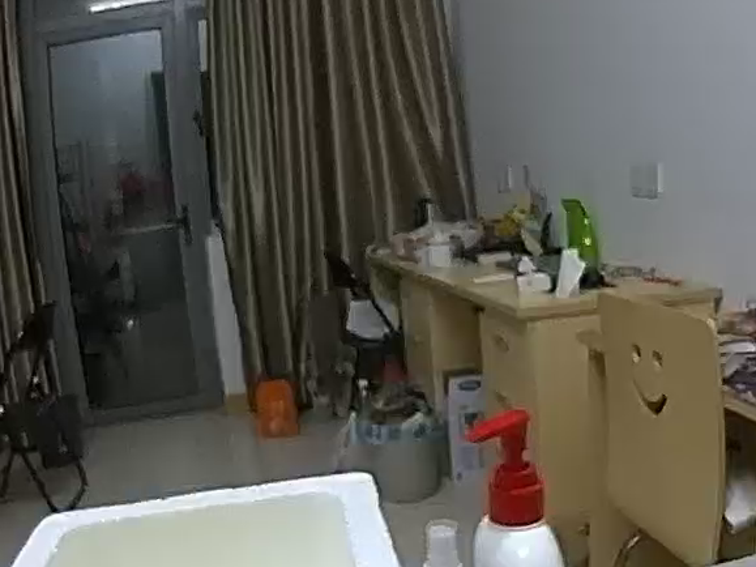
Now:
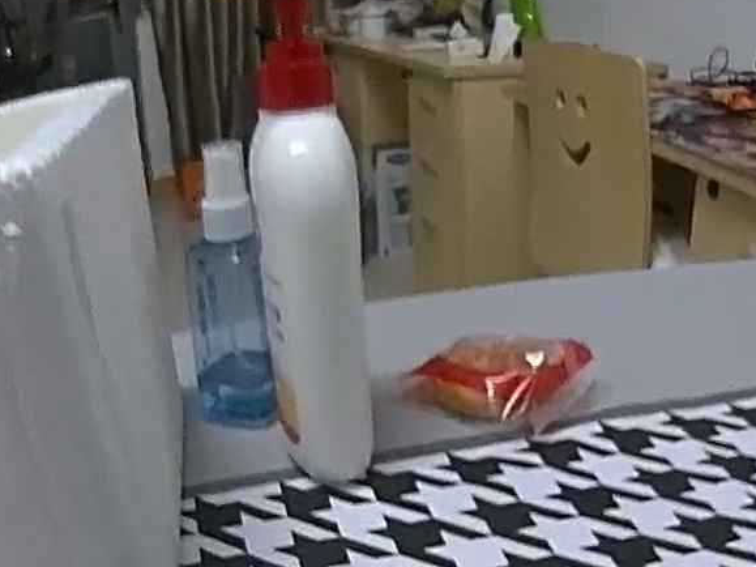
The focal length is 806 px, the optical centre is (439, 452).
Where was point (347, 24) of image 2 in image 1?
[413, 249]
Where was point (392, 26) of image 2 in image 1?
[456, 252]
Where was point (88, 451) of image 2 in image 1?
out of view
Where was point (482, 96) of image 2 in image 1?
[554, 335]
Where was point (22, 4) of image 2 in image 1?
[85, 205]
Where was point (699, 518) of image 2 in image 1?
out of view
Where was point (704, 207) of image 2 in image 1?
out of view
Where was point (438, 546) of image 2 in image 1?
out of view
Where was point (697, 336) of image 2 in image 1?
out of view
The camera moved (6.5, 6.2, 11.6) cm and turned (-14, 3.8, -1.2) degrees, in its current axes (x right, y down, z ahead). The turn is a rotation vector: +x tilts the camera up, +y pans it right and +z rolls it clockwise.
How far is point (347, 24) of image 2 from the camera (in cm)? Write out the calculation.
Match in image 1: (413, 249)
Lens distortion: too large to triangulate
Estimated depth ≈ 258.4 cm
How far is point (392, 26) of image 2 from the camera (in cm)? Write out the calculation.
Match in image 1: (456, 252)
Lens distortion: too large to triangulate
Estimated depth ≈ 249.6 cm
